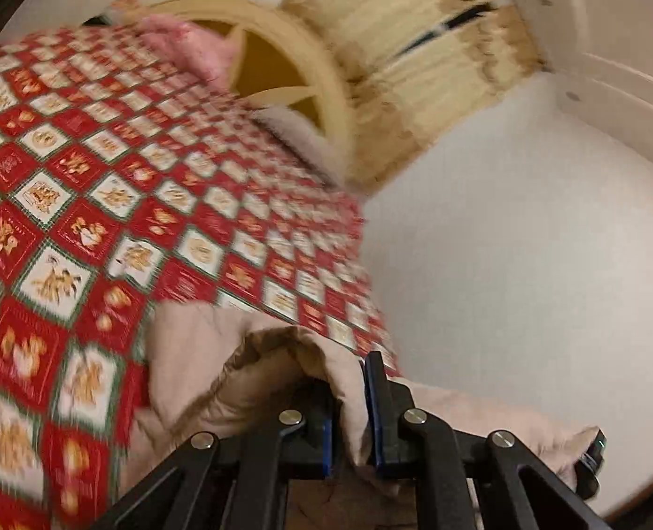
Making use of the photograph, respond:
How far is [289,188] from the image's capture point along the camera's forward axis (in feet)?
3.77

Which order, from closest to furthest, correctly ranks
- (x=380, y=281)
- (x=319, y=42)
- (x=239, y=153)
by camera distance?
(x=239, y=153) < (x=319, y=42) < (x=380, y=281)

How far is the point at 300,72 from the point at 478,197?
4.930 feet

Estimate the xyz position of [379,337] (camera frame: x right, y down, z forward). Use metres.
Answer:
(0.188, 0.259, 0.986)

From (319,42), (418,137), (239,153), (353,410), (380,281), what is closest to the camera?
(353,410)

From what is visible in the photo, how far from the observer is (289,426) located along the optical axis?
67 millimetres

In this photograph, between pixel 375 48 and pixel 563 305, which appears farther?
pixel 375 48

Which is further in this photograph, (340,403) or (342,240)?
(342,240)

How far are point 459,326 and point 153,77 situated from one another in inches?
76.48

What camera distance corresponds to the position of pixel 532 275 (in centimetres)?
131.0

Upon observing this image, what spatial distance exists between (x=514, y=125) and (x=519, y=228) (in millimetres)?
949

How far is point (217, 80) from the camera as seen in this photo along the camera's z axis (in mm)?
1098

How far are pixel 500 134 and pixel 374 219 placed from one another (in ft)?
4.16

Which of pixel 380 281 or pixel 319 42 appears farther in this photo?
pixel 380 281

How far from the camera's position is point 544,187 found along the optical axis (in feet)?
4.76

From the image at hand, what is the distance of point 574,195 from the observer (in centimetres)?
124.8

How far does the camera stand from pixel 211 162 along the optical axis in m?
0.77

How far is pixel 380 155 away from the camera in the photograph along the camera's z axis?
183.2cm

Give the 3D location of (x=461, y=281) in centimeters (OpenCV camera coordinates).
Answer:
(84.8, 10.0, 166.1)

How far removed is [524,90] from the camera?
63.50 inches

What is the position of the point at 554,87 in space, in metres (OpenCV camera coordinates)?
(1.810, -1.513, 1.418)

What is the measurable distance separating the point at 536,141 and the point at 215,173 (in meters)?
2.18

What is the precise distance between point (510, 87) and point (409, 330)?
77.95 inches
